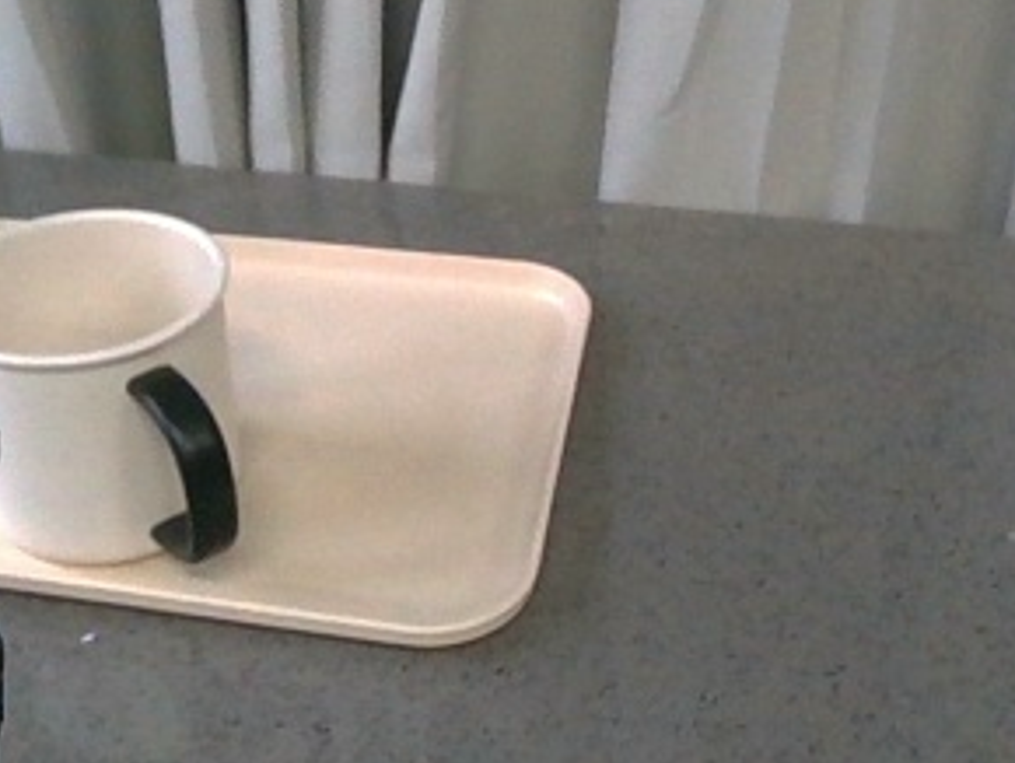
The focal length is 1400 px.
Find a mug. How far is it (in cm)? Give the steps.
Pixel: (82, 320)
Edge pixels: (70, 215), (92, 561)
Size in pixels = √((92 - 70)² + (561 - 215)²) = 347 px
True size ≈ 11.6 cm
Distance from the camera = focal length × true size / size in pixels = 1400 × 11.6 / 347 = 46.8 cm
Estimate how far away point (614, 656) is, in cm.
42.2
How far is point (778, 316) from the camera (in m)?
0.589
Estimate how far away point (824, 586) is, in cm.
44.7
